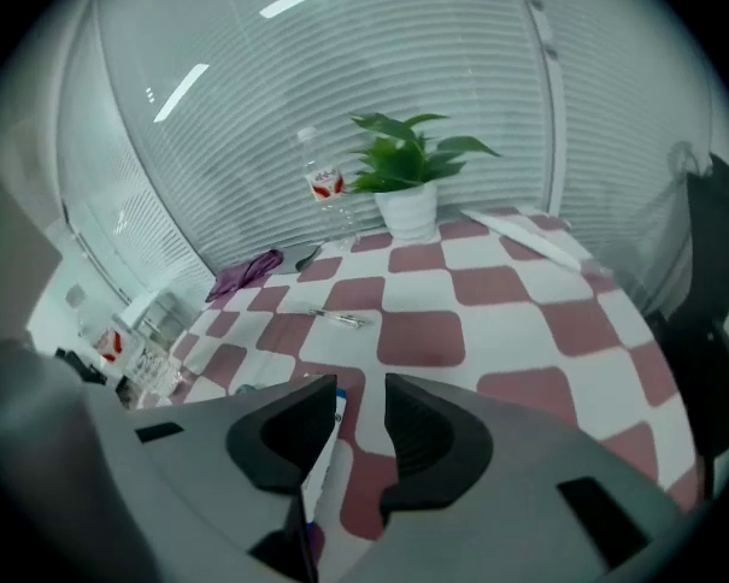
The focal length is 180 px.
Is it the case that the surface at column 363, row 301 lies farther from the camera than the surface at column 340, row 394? Yes.
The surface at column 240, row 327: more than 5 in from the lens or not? Yes.
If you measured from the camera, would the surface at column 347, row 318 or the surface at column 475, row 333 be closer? The surface at column 475, row 333.
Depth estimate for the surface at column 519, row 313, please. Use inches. 6.1 in.
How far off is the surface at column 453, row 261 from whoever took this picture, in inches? 9.5 in.
